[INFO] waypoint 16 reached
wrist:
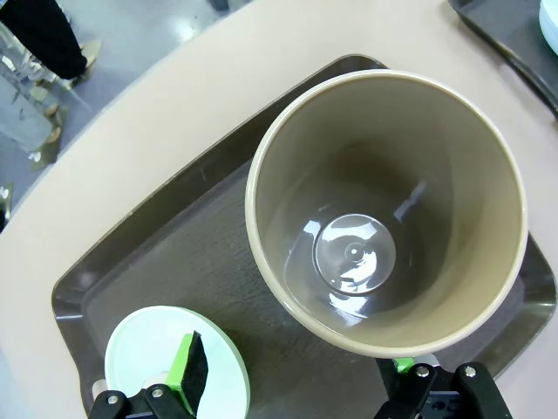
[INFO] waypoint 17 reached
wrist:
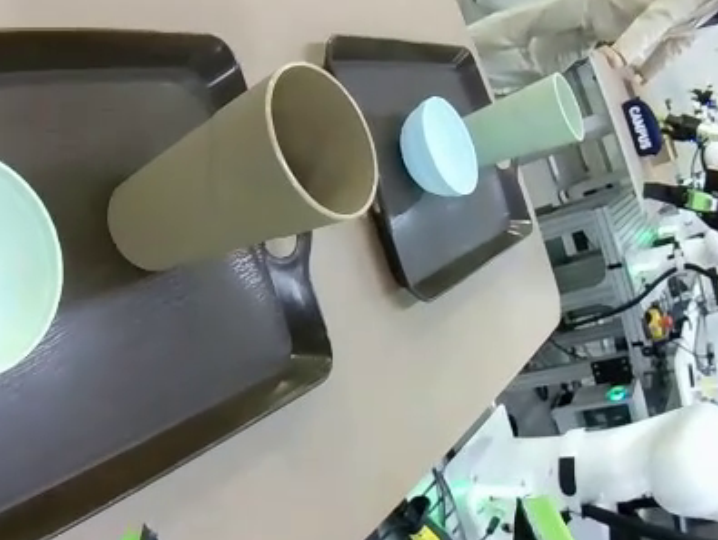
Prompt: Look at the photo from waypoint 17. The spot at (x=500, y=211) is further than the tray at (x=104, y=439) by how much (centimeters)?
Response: 59.9 centimetres.

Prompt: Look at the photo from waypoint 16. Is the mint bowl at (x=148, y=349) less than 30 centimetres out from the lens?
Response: Yes.

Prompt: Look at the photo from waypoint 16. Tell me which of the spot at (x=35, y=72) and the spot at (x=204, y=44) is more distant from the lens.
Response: The spot at (x=35, y=72).

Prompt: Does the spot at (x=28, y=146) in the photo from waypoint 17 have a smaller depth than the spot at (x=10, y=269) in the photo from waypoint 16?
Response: No.

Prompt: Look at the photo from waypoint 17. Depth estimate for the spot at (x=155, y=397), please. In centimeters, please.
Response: 42.5 centimetres.

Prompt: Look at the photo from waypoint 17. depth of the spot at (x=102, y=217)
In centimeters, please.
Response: 42.3 centimetres.

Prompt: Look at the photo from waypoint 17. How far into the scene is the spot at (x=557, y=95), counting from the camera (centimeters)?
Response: 72.6 centimetres.

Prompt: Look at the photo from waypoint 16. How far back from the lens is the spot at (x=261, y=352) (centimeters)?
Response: 23.0 centimetres.

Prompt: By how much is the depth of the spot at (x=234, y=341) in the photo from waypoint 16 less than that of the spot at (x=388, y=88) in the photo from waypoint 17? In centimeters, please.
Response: 54.4 centimetres.

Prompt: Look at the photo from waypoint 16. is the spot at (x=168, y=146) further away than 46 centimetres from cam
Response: No.

